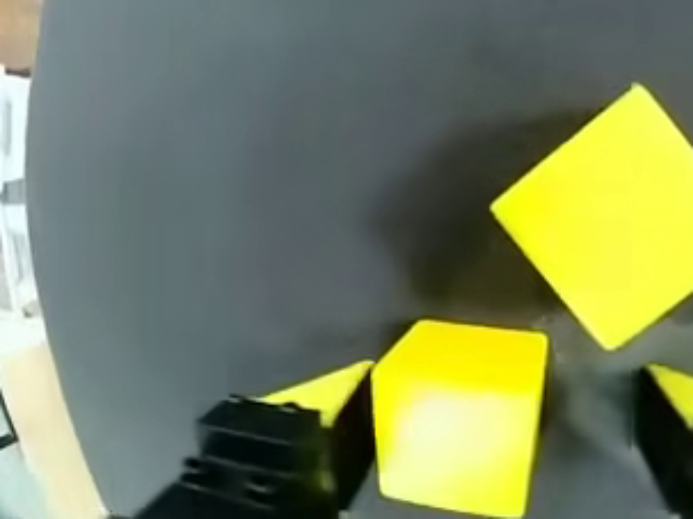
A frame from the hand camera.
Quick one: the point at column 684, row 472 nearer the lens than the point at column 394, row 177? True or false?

True.

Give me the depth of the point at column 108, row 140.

Approx. 0.153m.

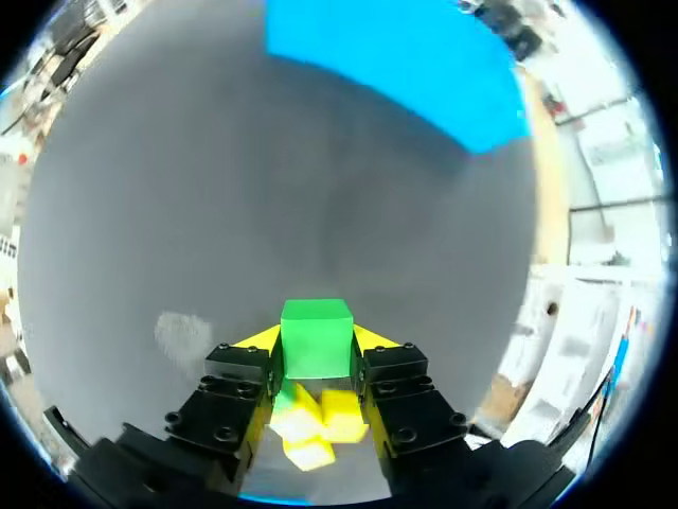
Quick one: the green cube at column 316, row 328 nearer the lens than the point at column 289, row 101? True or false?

True.

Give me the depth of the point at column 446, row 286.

Approx. 0.157m.

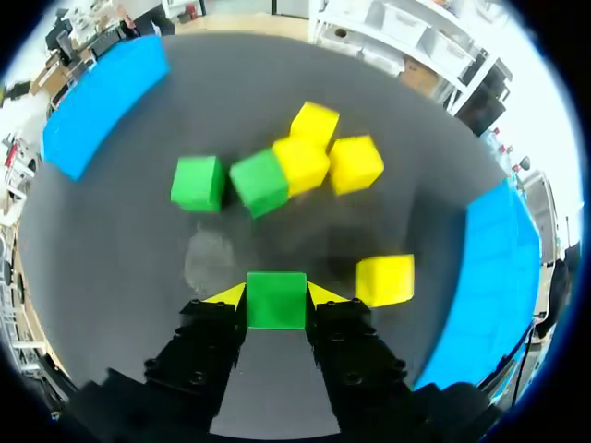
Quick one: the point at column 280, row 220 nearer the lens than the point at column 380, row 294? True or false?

False.

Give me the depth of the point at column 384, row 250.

Approx. 0.135m.

